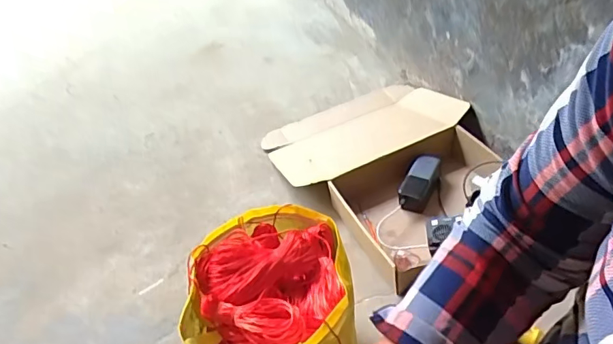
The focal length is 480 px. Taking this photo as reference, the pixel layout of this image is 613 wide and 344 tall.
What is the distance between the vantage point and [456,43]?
103.0cm

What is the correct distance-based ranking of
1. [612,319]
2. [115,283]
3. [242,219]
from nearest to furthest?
[612,319] < [242,219] < [115,283]

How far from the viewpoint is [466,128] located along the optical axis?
40.81 inches

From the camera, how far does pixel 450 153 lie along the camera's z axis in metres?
1.05

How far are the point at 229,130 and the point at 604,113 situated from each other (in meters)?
1.08

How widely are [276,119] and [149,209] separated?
38.9 centimetres

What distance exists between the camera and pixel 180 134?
1282mm

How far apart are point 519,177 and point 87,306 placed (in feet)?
2.85

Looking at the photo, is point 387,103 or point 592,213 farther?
point 387,103

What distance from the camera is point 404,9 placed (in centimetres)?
114.6

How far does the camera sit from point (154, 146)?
1258 millimetres

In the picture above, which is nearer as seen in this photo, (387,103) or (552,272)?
(552,272)

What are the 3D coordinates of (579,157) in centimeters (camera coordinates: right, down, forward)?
(17.0, -0.9, 30.0)

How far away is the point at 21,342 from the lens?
895mm

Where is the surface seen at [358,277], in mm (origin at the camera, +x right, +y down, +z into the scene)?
(100, 201, 920)

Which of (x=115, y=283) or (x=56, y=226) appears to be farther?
(x=56, y=226)

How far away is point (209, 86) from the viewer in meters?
1.37

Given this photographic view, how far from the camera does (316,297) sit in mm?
648

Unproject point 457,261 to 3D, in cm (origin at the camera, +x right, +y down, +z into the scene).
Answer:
(11.9, 7.0, 37.8)

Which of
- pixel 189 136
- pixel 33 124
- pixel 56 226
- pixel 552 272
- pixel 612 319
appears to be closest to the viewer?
pixel 612 319

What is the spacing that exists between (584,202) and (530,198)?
0.121 feet

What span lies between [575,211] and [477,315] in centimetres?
10.4

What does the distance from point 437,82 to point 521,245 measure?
0.81 metres
